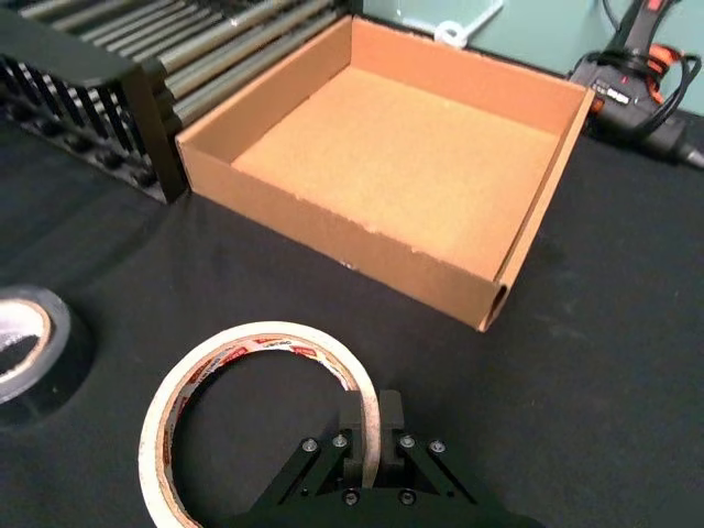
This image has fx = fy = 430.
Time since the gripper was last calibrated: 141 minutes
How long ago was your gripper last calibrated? My gripper was last calibrated 141 minutes ago.
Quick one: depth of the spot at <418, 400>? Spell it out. one hundred ninety-six millimetres
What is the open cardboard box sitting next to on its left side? The open cardboard box is next to a black-framed rack of metal rollers.
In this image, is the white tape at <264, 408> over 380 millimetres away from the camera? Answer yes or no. no
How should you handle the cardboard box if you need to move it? Grip it gently by a side wall so the cardboard doesn't crush or bend.
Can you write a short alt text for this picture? A robot gripper holds a roll of tape above a dark work surface with an open cardboard box, rollers and a corded tool nearby.
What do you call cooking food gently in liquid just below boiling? Simmering
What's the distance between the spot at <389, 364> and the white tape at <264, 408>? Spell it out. sixty-one millimetres
